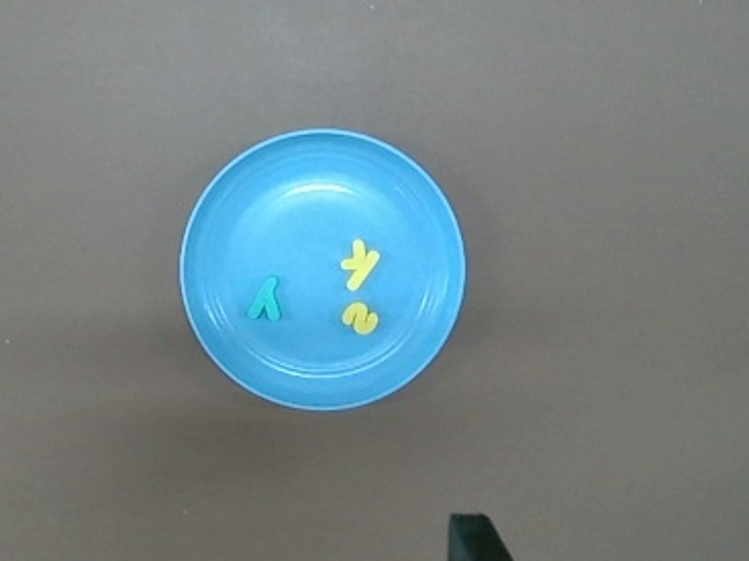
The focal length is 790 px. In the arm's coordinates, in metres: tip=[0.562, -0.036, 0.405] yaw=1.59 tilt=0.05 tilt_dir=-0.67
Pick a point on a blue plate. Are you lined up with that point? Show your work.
Blue plate: pixel (323, 256)
Spot straight below the gripper: (272, 247)
Gap right in the picture ≈ 0.036 m
Gap up in the picture ≈ -0.007 m
Picture right, in the arm's axes = (cos(yaw), sin(yaw)) = (cos(1.59), sin(1.59)) = (-0.019, 1.000)
Picture up, in the arm's axes = (-sin(yaw), cos(yaw)) = (-1.000, -0.019)
Move = gap right × picture right + gap up × picture up = 0.036 × (-0.019, 1.000) + (-0.007) × (-1.000, -0.019) = (0.006, 0.036) m
New position = tip + move = (0.562, -0.036) + (0.006, 0.036) = (0.568, 0.000) m
Distance to move = √(0.006² + 0.036²) = 0.036 m
Lined up (within 0.02 m)? 0.036 ≥ 0.02, so no
